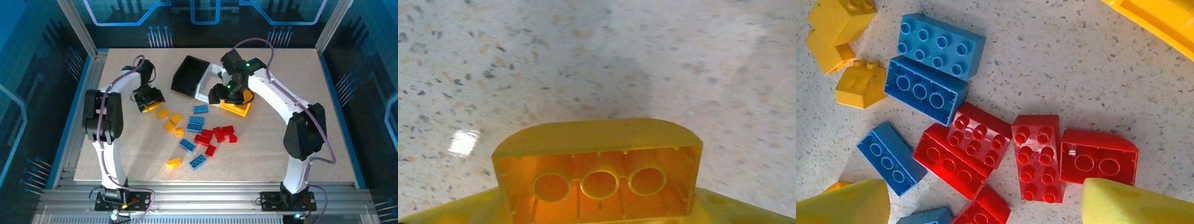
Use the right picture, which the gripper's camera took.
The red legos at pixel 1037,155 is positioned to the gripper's right.
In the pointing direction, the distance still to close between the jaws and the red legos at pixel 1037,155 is 10.7 cm.
